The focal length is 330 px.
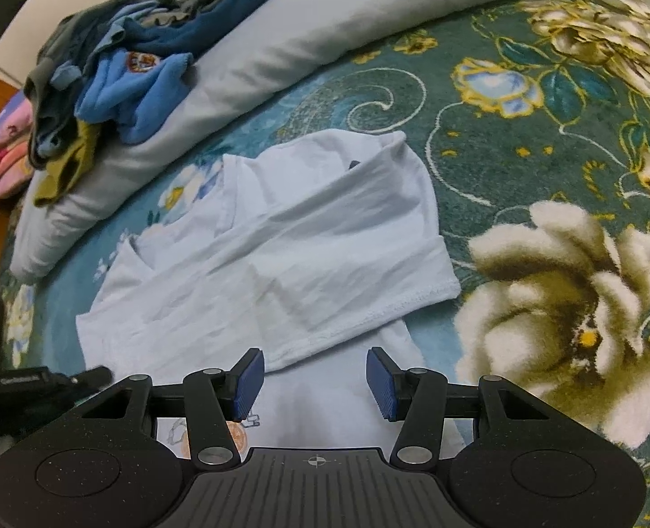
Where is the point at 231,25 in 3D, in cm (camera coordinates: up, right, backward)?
(32.0, -12.1, -35.4)

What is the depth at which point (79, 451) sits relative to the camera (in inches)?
1.79

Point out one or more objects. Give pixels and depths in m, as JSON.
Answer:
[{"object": "T-shirt", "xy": [274, 251], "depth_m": 0.238}, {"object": "quilt", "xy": [320, 34], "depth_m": 0.278}]

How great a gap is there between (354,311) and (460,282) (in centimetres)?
6.5

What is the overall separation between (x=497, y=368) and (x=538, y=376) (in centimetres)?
2.5

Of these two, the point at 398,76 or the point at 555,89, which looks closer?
the point at 555,89

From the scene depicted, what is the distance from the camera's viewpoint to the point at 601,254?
15.2 centimetres

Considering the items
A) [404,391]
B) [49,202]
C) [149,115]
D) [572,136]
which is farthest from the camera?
[49,202]

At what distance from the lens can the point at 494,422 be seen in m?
0.063

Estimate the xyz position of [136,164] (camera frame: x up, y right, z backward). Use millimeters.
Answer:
(120, -220, -341)

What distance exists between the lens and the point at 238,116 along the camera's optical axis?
339mm

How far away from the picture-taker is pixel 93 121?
290 mm

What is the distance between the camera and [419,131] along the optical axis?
237 mm

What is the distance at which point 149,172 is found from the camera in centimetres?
35.3

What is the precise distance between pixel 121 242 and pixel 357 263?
1.069ft

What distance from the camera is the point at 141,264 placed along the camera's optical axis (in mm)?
316

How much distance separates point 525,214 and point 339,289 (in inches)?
5.00

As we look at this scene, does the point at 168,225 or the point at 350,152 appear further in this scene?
the point at 168,225
